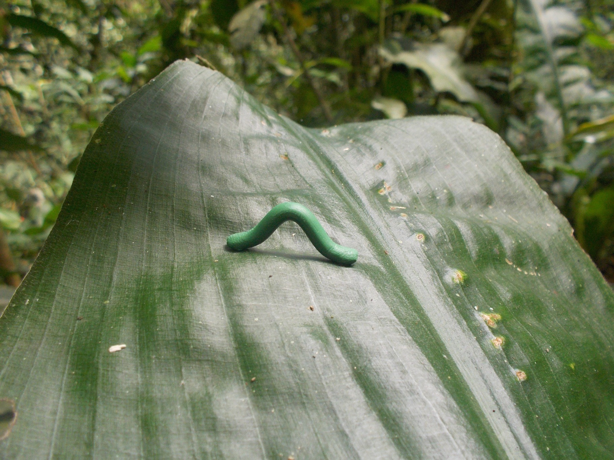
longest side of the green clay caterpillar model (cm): 2.6
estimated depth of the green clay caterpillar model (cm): 9.8
